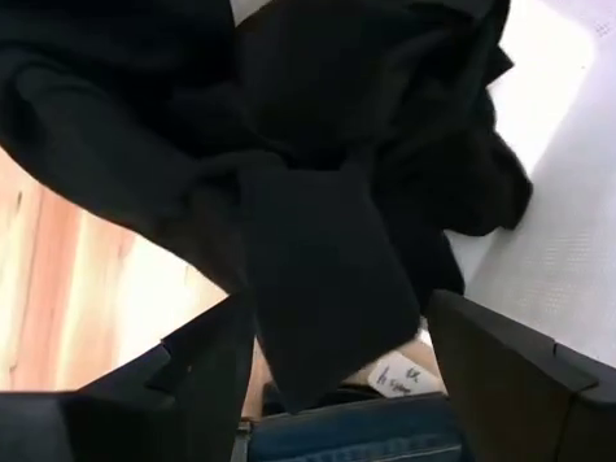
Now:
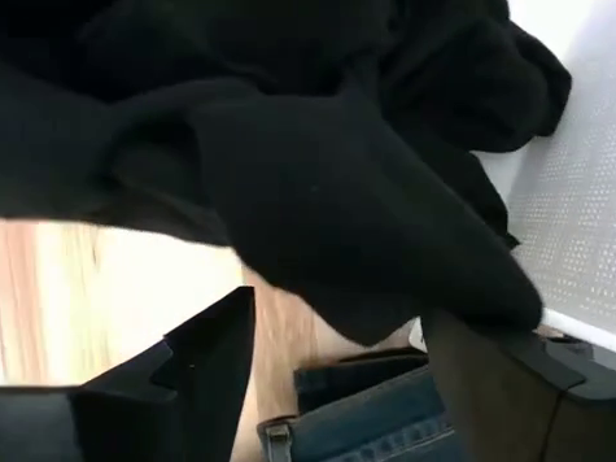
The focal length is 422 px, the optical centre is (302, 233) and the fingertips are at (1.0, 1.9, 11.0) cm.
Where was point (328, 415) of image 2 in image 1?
[285, 421]
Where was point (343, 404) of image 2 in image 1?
[299, 415]
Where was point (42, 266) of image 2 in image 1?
[75, 251]
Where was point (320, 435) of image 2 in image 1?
[274, 436]
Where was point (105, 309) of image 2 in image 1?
[118, 299]
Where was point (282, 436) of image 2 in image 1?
[243, 431]
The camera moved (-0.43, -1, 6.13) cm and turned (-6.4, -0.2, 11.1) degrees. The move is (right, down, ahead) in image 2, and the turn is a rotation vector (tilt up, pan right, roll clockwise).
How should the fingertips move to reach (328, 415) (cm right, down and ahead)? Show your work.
Same point in image 1: (285, 421)
Lens distortion: small
Without the rotation = (285, 421) rotated by (6.4, 0.2, -11.1) degrees = (318, 367)
Disparity in y = 367 - 415 = -48 px
Pixels from centre = 367 - 233 = 134 px
Depth = (focal length × move down - pixels from centre × move ahead) / disparity = (422 × (-1) - 134 × 6.13) / (-48) = (-422 - 821.42) / (-48) = -1243.42 / (-48) = 25.9 cm
Right of the camera = (x - centre x) × depth / focal length = (328 - 302) × 25.9 / 422 = 1.6 cm
Down from the camera = (y - centre y) × depth / focal length = (415 - 233) × 25.9 / 422 = 11.2 cm
From the fingertips = (right, down, depth) - fingertips = (1.6, 11.2, 25.9) - (1.0, 1.9, 11.0) = (0.6, 9.3, 14.9) cm
Is that point where the fingertips would close? no
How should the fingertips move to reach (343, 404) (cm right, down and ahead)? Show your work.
Same point in image 1: (299, 415)
Lens distortion: small
Without the rotation = (299, 415) rotated by (6.4, 0.2, -11.1) degrees = (330, 359)
Disparity in y = 359 - 404 = -45 px
Pixels from centre = 359 - 233 = 126 px
Depth = (focal length × move down - pixels from centre × move ahead) / disparity = (422 × (-1) - 126 × 6.13) / (-45) = (-422 - 772.38) / (-45) = -1194.38 / (-45) = 26.5 cm
Right of the camera = (x - centre x) × depth / focal length = (343 - 302) × 26.5 / 422 = 2.6 cm
Down from the camera = (y - centre y) × depth / focal length = (404 - 233) × 26.5 / 422 = 10.7 cm
From the fingertips = (right, down, depth) - fingertips = (2.6, 10.7, 26.5) - (1.0, 1.9, 11.0) = (1.6, 8.8, 15.5) cm
Is that point where the fingertips would close? no
